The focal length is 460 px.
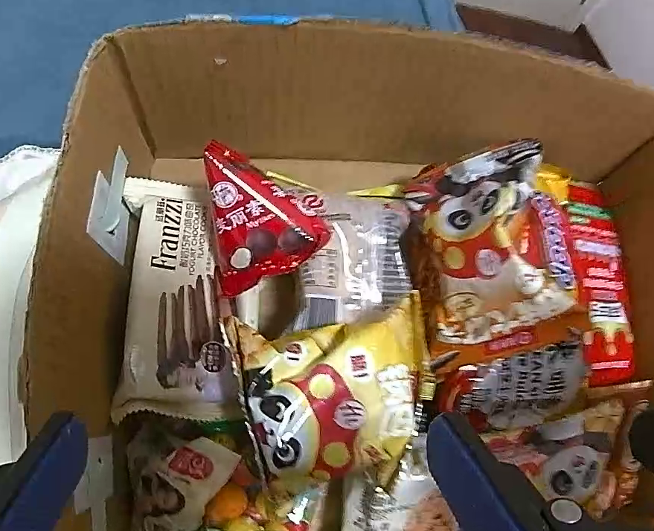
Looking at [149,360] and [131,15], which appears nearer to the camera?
[149,360]

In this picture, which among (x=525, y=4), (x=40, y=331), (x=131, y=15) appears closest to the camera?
(x=40, y=331)

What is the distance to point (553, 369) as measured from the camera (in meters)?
0.208

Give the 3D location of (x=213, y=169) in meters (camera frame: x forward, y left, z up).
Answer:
(0.177, 0.044, 0.039)

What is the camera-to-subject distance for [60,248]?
0.441 ft

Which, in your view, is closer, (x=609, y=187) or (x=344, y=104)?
(x=344, y=104)

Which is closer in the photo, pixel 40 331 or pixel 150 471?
pixel 40 331

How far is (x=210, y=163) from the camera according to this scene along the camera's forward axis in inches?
6.97

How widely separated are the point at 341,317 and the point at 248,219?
5.5 centimetres

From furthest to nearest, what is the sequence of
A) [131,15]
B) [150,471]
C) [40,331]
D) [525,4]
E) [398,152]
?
[525,4] → [131,15] → [398,152] → [150,471] → [40,331]

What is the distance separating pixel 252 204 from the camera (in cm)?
17.9

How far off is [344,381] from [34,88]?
74.4 cm

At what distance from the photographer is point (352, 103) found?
0.704ft

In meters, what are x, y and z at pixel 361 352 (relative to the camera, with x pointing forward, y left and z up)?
(0.167, -0.013, -0.032)

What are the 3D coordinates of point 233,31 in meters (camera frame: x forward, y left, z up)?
(0.164, 0.034, 0.094)

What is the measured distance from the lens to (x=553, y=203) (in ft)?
0.781

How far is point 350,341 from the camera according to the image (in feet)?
0.553

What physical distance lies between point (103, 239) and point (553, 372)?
0.720 ft

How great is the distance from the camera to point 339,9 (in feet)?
2.422

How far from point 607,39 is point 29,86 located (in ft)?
6.733

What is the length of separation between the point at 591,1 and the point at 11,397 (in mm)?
2226

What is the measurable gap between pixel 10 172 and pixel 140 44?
0.257 metres

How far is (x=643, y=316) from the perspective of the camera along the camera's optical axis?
0.798ft
